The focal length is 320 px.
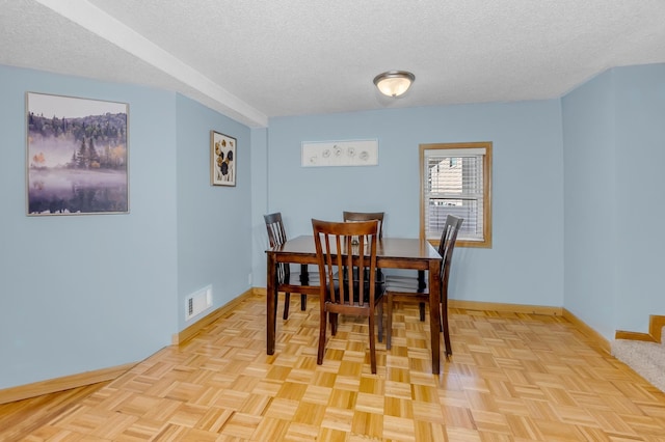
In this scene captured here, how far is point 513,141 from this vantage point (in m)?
3.29

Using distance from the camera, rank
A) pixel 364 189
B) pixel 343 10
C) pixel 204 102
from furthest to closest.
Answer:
pixel 364 189, pixel 204 102, pixel 343 10

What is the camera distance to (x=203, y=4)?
167 cm

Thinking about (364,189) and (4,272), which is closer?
(4,272)

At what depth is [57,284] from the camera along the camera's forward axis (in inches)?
89.2

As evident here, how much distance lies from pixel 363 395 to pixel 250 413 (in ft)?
2.12

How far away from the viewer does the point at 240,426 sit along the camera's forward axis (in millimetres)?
1663

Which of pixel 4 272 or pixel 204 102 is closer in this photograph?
pixel 4 272

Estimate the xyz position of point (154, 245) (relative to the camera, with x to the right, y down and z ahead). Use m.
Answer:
(-1.43, 0.20, 2.60)

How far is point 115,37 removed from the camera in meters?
1.83

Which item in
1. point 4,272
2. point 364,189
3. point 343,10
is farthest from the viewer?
point 364,189

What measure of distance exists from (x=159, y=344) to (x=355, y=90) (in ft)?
9.01

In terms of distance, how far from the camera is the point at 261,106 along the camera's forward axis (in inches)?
135

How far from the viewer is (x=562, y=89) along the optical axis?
2934 mm

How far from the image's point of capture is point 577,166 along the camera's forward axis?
9.59 ft

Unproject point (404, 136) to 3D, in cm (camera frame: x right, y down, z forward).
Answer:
(79, -93, 354)

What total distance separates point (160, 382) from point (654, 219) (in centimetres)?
363

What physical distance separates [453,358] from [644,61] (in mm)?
2536

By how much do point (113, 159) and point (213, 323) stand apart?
166cm

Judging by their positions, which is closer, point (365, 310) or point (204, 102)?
point (365, 310)

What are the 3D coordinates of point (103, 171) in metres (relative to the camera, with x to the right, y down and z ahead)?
(-1.71, -0.37, 2.41)

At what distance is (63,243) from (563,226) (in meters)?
4.30

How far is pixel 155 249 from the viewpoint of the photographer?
2.60 meters
